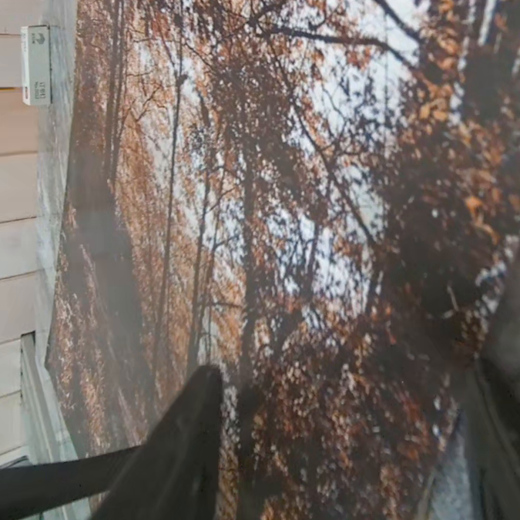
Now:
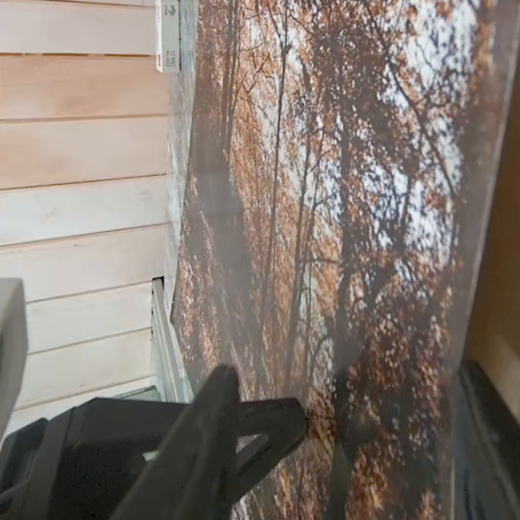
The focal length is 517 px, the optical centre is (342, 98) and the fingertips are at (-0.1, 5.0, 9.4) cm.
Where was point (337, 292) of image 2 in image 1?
[241, 338]
